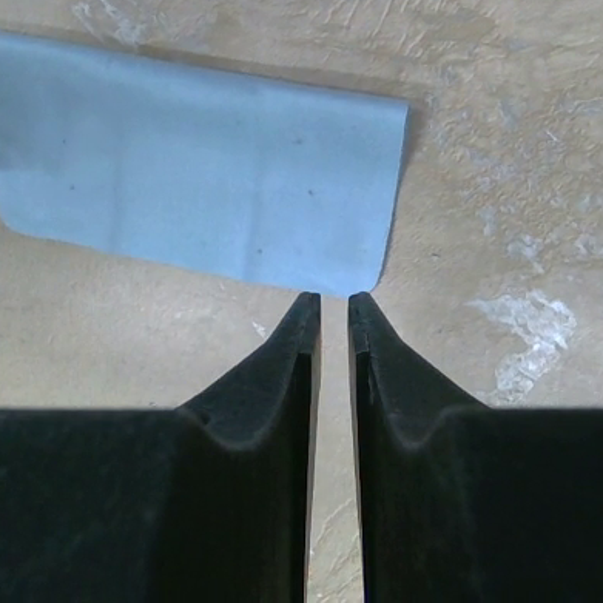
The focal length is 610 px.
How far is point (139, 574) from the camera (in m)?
0.031
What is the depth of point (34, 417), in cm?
3.5
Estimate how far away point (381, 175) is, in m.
0.181
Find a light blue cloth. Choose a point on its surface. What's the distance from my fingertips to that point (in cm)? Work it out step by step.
Where the fingertips would meet: pixel (334, 305), depth ~ 15.0 cm
Light blue cloth: pixel (244, 178), depth ~ 19.1 cm
Ahead = object depth - fingertip depth = 19.1 - 15.0 = 4.1 cm
Right of the fingertips ~ -2.8 cm
Down from the fingertips ~ -3.6 cm
Straight-line distance = sqrt(ahead**2 + right**2 + down**2) = sqrt(4.1**2 + (-2.8)**2 + (-3.6)**2) = 6.1 cm
